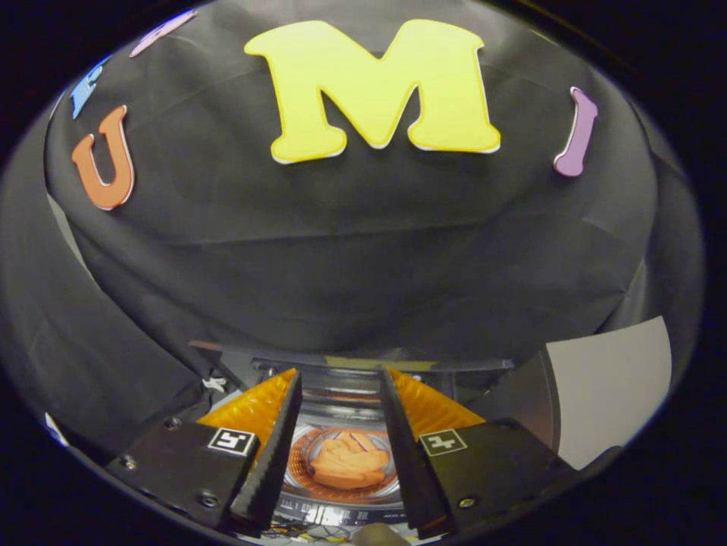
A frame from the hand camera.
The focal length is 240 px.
farther of the point at <506, 138> and the point at <512, 290> ... The point at <512, 290>
depth to the point at <197, 264> ... 52.2 cm
the point at <515, 271> to the point at <368, 225> depth separation ... 9.2 cm
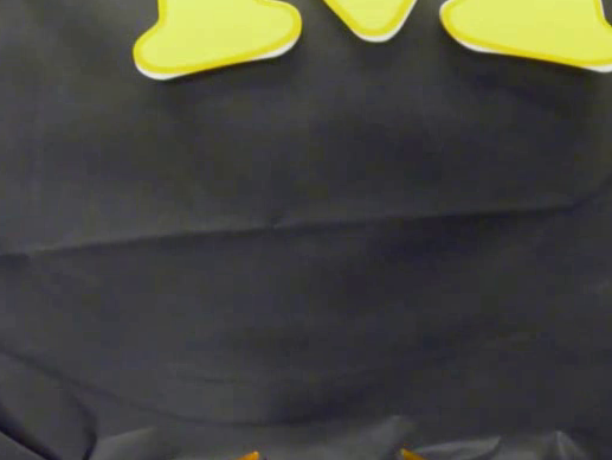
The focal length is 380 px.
farther of the point at <284, 408> and the point at <481, 140> ... The point at <284, 408>
depth to the point at <438, 151> ... 31.2 cm
the point at <57, 311> to the point at <514, 102> depth separation ... 17.0 cm
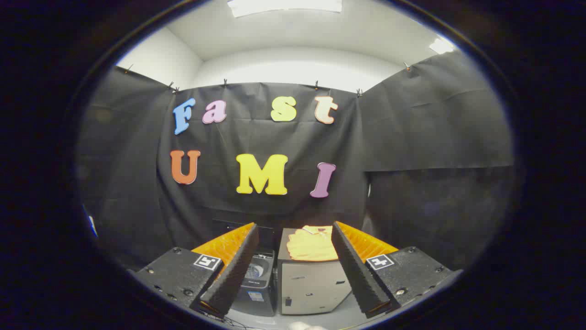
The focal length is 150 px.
farther of the point at <405, 174> and the point at <314, 67> ... The point at <314, 67>
depth to the point at <193, 208> ... 95.2 cm
the point at <266, 68> to the point at <182, 133> depth separation ... 15.0 cm
